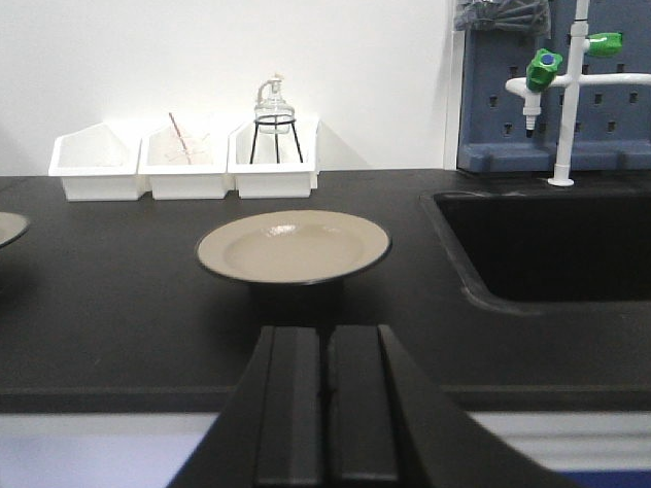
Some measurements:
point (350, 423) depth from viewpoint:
8.9 centimeters
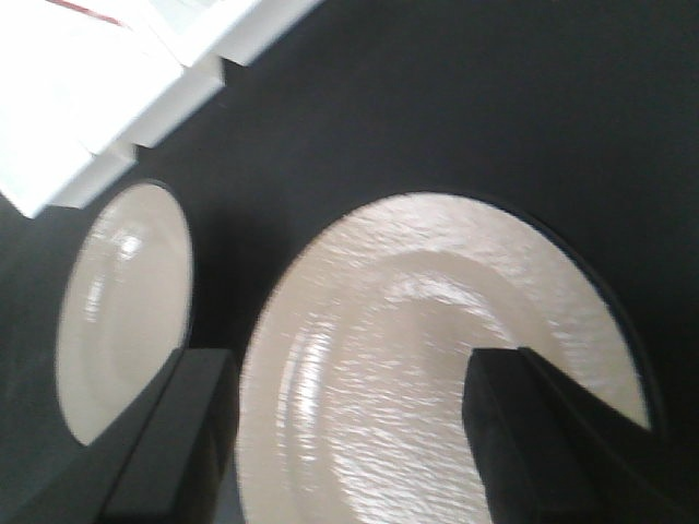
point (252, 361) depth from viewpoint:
31.1 centimeters
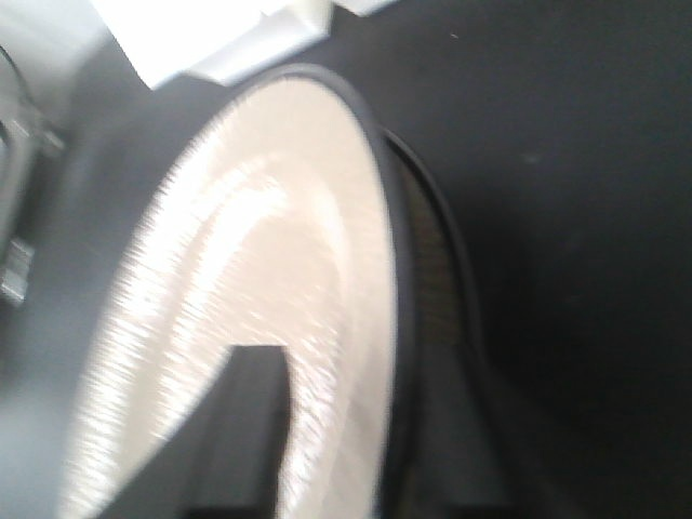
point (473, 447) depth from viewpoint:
7.7 centimeters
